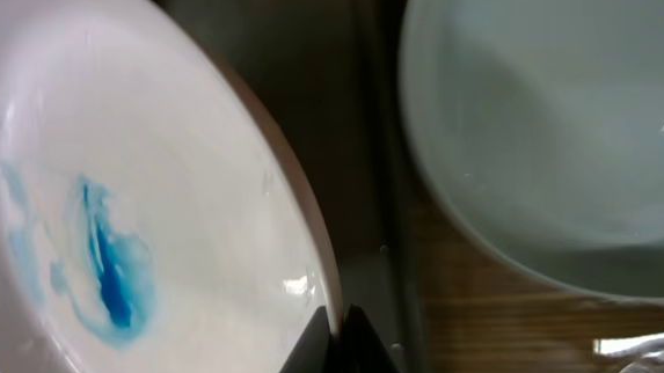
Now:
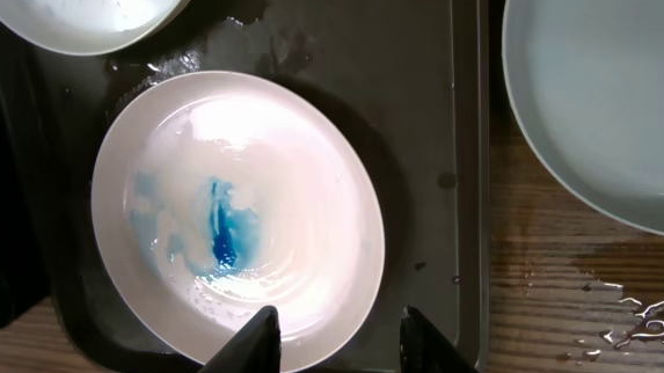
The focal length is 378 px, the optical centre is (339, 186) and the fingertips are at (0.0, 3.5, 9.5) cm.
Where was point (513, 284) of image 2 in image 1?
[460, 348]
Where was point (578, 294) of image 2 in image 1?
[531, 356]
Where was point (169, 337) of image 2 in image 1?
out of view
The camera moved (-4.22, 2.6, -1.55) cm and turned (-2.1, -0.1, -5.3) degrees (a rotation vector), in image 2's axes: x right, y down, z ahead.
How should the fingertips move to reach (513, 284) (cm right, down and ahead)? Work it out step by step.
In image 1: (460, 348)
Lens distortion: small
Without the rotation = (460, 348) rotated by (2.1, 0.1, 5.3) degrees = (444, 342)
Shift in x = 444 - 513 = -69 px
Pixels from centre = 444 - 339 = 105 px
Depth = (focal length * move right - pixels from centre * move ahead) / shift = (378 * (-4.22) - 105 * (-1.55)) / (-69) = (-1595.16 - (-162.75)) / (-69) = -1432.41 / (-69) = 20.8 cm
Right of the camera = (x - centre x) * depth / focal length = (513 - 339) * 20.8 / 378 = 9.6 cm
Down from the camera = (y - centre y) * depth / focal length = (284 - 186) * 20.8 / 378 = 5.4 cm
From the fingertips = (right, down, depth) - fingertips = (9.6, 5.4, 20.8) - (0.0, 3.5, 9.5) = (9.6, 1.9, 11.3) cm
If I closed now, would that point be between the fingertips? no
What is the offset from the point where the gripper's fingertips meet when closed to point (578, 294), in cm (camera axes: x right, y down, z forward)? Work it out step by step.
In image 1: (531, 356)
Lens distortion: small
Without the rotation = (531, 356) rotated by (2.1, 0.1, 5.3) degrees = (513, 356)
Shift in x = 513 - 578 = -65 px
Pixels from centre = 513 - 339 = 174 px
Depth = (focal length * move right - pixels from centre * move ahead) / shift = (378 * (-4.22) - 174 * (-1.55)) / (-65) = (-1595.16 - (-269.7)) / (-65) = -1325.46 / (-65) = 20.4 cm
Right of the camera ≈ 13.1 cm
Down from the camera ≈ 6.0 cm
From the fingertips = (right, down, depth) - fingertips = (13.1, 6.0, 20.4) - (0.0, 3.5, 9.5) = (13.1, 2.5, 10.9) cm
If I closed now, would that point be between the fingertips? no
